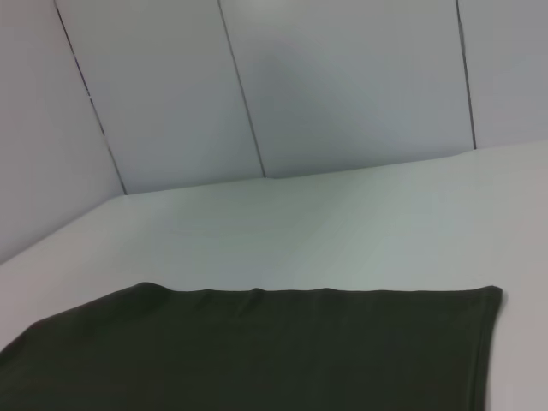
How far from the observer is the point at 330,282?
0.582 metres

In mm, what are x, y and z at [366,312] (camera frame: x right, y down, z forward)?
(85, 103, 508)

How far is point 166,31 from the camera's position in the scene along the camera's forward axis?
3.288 ft

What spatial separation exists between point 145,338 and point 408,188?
452mm

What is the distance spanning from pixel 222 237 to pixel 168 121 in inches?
15.62

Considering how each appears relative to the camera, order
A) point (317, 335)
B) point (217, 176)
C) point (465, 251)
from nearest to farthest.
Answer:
1. point (317, 335)
2. point (465, 251)
3. point (217, 176)

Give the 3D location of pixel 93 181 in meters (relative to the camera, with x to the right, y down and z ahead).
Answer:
(-0.414, -0.056, 1.167)

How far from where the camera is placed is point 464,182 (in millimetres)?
769

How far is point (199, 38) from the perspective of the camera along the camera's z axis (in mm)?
980

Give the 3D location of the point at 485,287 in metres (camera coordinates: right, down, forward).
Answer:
(0.196, 0.076, 0.497)

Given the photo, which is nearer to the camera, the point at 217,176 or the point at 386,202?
the point at 386,202

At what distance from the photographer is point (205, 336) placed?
54.0 centimetres

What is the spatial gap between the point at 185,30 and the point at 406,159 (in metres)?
0.478

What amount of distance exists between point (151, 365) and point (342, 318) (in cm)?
19.3

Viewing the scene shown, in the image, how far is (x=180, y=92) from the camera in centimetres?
104.8

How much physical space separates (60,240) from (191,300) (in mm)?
501

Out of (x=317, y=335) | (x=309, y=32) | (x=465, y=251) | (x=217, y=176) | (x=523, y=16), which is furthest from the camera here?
(x=217, y=176)

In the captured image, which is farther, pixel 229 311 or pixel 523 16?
pixel 523 16

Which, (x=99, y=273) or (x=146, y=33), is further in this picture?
(x=146, y=33)

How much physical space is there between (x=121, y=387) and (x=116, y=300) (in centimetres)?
18.2

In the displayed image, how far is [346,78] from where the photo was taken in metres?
0.898

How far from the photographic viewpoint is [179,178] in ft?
3.760

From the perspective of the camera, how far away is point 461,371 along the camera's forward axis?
0.400 m
